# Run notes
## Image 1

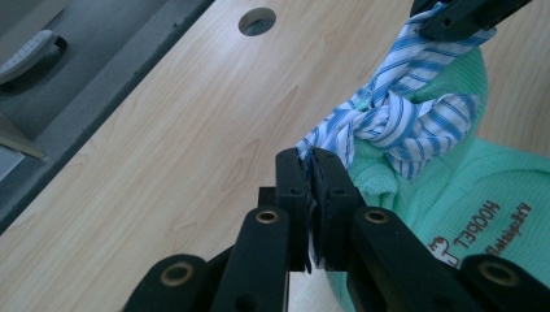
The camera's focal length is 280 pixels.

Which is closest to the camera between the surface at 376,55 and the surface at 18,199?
surface at 376,55
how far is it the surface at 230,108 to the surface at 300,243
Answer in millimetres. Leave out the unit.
247
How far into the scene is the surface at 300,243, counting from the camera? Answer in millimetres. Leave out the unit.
78
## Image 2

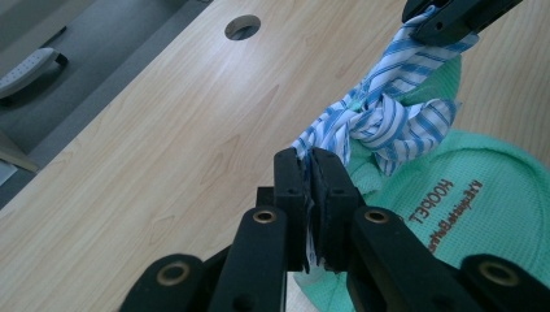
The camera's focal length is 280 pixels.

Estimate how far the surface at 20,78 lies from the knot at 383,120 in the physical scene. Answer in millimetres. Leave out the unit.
1677
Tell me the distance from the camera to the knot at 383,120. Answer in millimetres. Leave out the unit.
118
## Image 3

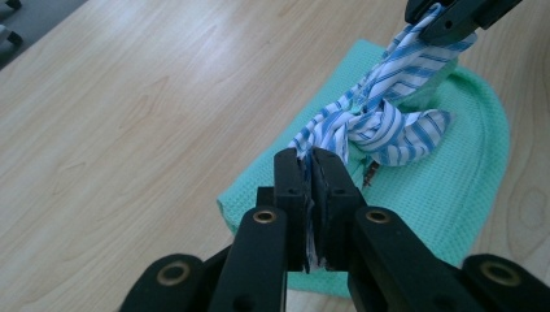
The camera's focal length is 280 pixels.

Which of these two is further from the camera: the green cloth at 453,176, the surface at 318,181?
green cloth at 453,176
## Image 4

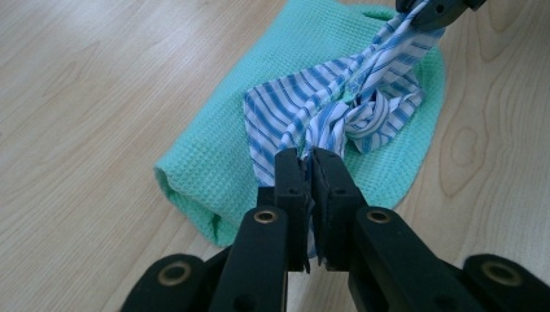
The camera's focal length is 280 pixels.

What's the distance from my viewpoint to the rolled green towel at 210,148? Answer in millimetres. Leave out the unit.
137
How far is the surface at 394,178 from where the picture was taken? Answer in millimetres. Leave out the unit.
148
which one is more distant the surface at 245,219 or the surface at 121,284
surface at 121,284
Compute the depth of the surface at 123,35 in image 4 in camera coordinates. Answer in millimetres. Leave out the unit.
232
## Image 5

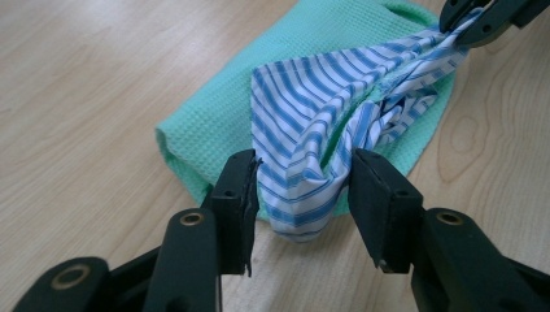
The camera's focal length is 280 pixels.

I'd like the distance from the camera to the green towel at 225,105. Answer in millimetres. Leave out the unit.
144
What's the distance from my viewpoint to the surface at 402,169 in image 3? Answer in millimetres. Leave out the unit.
175
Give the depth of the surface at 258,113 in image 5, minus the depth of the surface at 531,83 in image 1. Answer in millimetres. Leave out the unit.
-99
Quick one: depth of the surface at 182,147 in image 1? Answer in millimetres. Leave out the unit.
299
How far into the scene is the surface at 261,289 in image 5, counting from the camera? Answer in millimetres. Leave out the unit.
128
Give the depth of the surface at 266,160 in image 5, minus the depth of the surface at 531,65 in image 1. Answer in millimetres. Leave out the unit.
-123
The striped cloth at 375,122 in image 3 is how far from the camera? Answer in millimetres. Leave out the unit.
122
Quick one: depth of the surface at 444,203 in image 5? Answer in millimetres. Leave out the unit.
136
